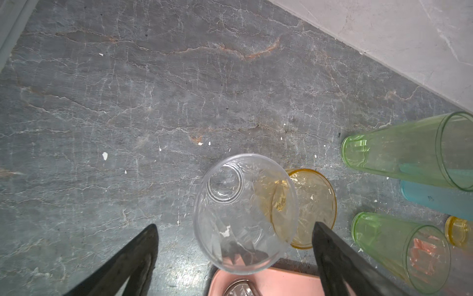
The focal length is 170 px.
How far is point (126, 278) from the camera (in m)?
0.071
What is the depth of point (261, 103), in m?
0.285
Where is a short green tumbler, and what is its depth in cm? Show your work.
Location: (408, 246)
Edge pixels: (387, 268), (417, 223)
Apparent size = sqrt((417 - 387)^2 + (268 - 223)^2) = 54 px
True size: about 7.5 cm
Depth = focal length * true size / apparent size = 170 * 7.5 / 54 = 23.6 cm
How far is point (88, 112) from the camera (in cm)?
22.9
